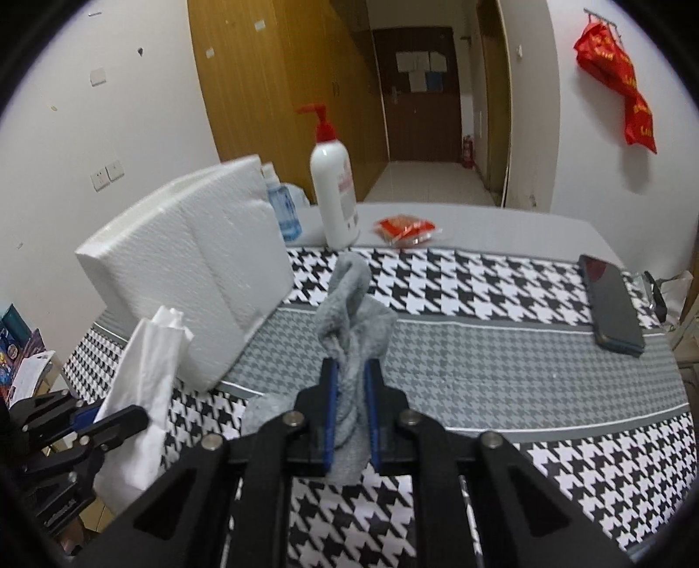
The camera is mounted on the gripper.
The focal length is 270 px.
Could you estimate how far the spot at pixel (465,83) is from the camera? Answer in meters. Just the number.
2.374

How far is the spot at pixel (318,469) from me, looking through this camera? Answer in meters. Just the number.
0.064

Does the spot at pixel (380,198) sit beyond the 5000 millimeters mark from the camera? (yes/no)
no

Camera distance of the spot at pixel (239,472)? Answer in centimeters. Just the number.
6.4

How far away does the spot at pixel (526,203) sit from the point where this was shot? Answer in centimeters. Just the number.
130.1

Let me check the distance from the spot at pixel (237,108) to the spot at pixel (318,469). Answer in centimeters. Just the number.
167.1

